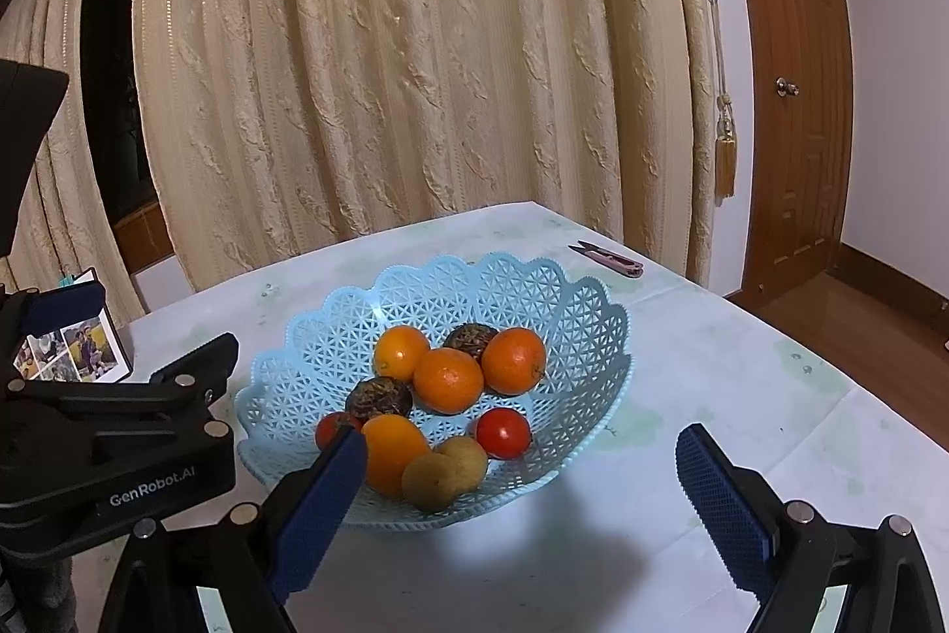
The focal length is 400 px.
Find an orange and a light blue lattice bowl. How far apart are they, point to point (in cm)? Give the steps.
Orange: pixel (448, 379), depth ≈ 21.0 cm
Light blue lattice bowl: pixel (302, 381), depth ≈ 22.6 cm
Offset in the image plane ≈ 9.9 cm
Depth offset = 22.6 - 21.0 = 1.6 cm
Total distance = √(offset in the image plane² + depth offset²) = √(9.9² + 1.6²) = 10.0 cm
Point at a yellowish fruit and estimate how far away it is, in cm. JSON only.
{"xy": [462, 452], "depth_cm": 17.4}
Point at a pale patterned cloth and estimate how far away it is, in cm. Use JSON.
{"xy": [350, 63], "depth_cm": 58.2}
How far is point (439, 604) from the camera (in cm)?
13.4
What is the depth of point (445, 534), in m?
0.16
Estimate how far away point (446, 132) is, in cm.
63.4
